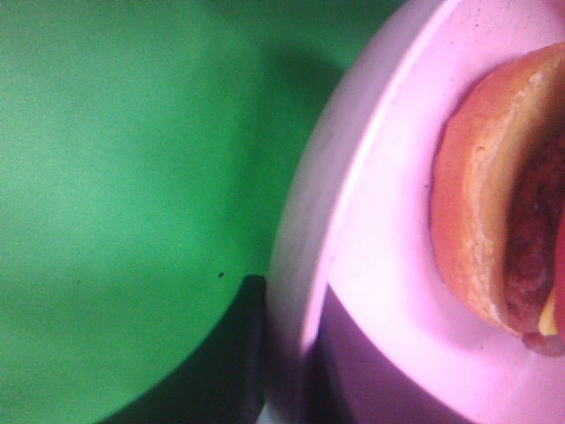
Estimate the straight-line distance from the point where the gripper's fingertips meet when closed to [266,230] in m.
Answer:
0.110

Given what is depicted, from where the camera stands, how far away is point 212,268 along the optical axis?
21.4cm

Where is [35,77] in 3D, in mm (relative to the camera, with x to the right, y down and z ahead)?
(-86, -41, 155)

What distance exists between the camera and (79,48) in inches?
6.37

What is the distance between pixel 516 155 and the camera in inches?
5.33

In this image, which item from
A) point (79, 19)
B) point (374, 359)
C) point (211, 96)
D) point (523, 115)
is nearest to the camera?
point (374, 359)

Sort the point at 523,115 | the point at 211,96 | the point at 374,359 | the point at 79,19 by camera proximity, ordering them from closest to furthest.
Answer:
the point at 374,359 < the point at 523,115 < the point at 79,19 < the point at 211,96

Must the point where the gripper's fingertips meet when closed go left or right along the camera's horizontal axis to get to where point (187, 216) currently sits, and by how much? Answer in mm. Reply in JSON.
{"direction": "left", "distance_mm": 43}

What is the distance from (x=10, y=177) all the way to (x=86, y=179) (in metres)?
0.025

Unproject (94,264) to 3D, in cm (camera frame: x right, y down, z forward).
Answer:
(-7.7, 2.8, 18.0)

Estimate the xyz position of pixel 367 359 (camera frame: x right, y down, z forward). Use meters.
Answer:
(0.015, 0.029, 0.078)

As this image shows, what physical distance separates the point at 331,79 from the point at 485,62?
3.91 inches

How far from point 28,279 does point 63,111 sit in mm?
64

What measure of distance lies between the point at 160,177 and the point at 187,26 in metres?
0.064

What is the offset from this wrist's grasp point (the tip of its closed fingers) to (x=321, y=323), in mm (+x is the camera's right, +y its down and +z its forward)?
(8, -5, -30)

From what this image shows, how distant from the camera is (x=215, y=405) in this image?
0.203 feet

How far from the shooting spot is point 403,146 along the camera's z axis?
142 millimetres

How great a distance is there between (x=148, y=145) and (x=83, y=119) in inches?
1.05

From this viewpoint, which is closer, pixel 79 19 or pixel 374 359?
pixel 374 359

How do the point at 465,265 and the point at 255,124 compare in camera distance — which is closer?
the point at 465,265

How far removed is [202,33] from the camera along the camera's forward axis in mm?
190

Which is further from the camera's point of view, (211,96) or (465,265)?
(211,96)

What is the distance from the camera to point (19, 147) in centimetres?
15.7

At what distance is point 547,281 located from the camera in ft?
0.441

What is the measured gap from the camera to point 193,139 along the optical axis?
0.635 feet

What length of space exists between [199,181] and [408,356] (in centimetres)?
11.2

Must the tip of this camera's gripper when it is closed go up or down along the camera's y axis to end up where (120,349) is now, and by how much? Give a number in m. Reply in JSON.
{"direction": "down", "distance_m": 0.036}
